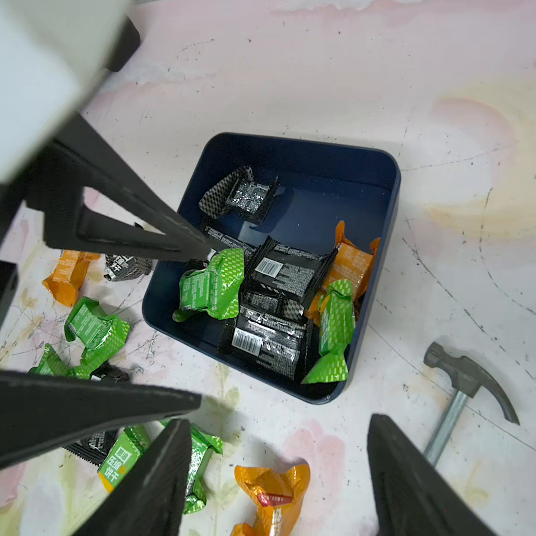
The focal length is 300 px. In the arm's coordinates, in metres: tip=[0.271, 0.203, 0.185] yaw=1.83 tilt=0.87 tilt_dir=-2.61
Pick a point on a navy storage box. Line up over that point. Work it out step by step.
Navy storage box: pixel (314, 186)
Going straight down, the gripper lands at: (340, 405)
Offset right in the picture: about -0.011 m
Offset up in the picture: about 0.191 m
Picture right, in the arm's axes = (cos(yaw), sin(yaw)) = (cos(1.83), sin(1.83)) = (-0.256, 0.967)
Picture up, in the arm's axes = (-sin(yaw), cos(yaw)) = (-0.967, -0.256)
Move = offset right * picture right + offset up * picture up = -0.011 * (-0.256, 0.967) + 0.191 * (-0.967, -0.256) = (-0.182, -0.060) m
Target = tip + move = (0.271, 0.203) + (-0.182, -0.060) = (0.089, 0.143) m
Length of the move = sqrt((-0.182)^2 + (-0.060)^2) = 0.192 m
Lined up already (within 0.02 m)? 0.192 >= 0.02, so no
